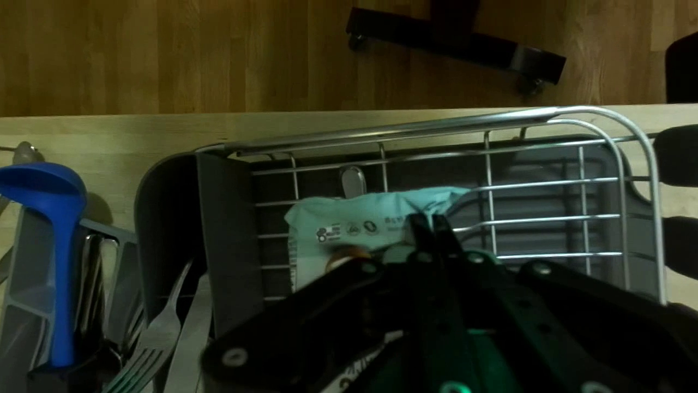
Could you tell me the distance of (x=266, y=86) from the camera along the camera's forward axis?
1.39 metres

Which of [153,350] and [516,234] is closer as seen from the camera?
[153,350]

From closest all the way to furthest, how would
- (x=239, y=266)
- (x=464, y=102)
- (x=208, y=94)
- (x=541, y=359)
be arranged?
1. (x=541, y=359)
2. (x=239, y=266)
3. (x=464, y=102)
4. (x=208, y=94)

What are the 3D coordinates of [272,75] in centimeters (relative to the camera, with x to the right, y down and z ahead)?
(-27.4, -42.3, 138.2)

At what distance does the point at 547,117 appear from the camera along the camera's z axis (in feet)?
0.90

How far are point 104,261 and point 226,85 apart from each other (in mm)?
1099

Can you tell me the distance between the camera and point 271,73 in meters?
1.38

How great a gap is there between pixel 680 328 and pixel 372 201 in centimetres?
10.7

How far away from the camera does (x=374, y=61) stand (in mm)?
1308

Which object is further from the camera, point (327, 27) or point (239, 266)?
point (327, 27)

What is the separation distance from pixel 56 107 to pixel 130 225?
1.46m

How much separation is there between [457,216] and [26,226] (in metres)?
0.47

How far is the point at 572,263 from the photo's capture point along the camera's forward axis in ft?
1.11

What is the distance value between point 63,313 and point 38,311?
0.175 feet

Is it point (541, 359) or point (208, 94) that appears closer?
point (541, 359)

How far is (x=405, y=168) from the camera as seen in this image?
36.6 centimetres

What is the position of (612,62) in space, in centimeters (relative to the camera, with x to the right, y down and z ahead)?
(76.3, -39.8, 117.4)

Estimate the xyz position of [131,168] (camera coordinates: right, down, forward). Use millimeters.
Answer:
(-257, -34, 466)

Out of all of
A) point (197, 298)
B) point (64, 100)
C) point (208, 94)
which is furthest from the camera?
point (64, 100)

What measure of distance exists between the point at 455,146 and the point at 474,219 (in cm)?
6.9

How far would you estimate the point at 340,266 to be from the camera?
0.400ft

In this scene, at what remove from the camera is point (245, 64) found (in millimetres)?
1399

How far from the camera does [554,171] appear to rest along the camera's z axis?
352 millimetres
